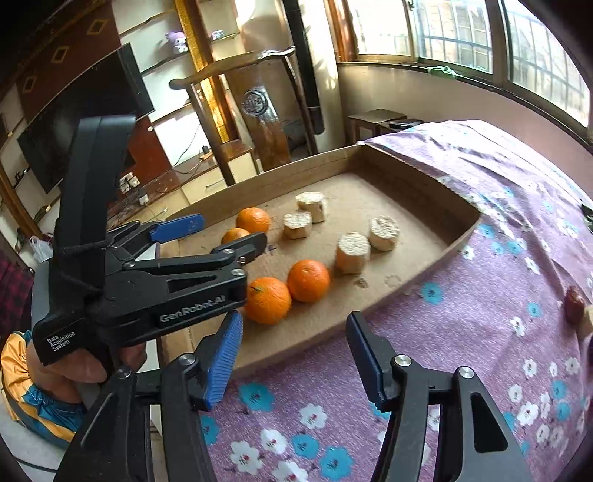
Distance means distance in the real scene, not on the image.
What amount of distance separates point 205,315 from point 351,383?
11.2 cm

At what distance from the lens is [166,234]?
18.0 centimetres

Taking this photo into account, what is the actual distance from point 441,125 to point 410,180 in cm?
32.1

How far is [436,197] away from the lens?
8.56 inches

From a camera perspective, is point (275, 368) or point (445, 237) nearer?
point (275, 368)

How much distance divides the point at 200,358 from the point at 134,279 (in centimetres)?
5.3

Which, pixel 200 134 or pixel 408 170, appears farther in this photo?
pixel 200 134

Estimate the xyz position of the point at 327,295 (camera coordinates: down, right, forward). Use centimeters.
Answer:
(3.3, 2.8, 18.6)

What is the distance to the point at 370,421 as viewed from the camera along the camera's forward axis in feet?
0.393

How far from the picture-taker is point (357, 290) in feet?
0.605

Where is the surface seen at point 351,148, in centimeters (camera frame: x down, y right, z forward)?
(-15.5, 8.3, 29.5)

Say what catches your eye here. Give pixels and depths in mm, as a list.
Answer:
- purple cloth (463,333): 140 mm

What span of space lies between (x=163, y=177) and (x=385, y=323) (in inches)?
78.75

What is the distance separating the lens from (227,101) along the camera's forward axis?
1.504 metres

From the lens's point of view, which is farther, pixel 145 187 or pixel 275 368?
pixel 145 187

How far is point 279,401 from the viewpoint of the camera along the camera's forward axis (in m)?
0.142

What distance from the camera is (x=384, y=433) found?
111 mm

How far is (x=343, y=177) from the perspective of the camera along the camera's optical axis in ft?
0.989
